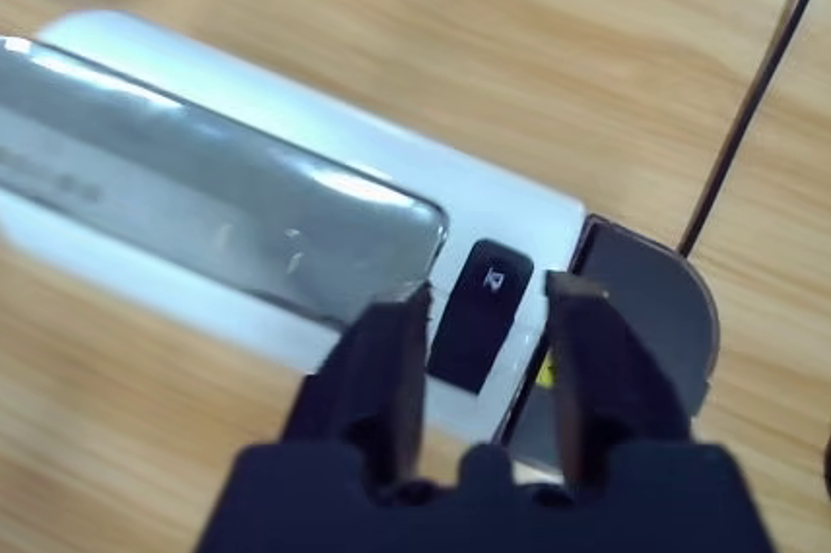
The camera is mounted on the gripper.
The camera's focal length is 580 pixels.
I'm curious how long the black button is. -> 4.6 cm
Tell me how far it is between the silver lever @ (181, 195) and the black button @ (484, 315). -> 10.2 cm
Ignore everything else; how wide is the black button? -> 2.1 cm
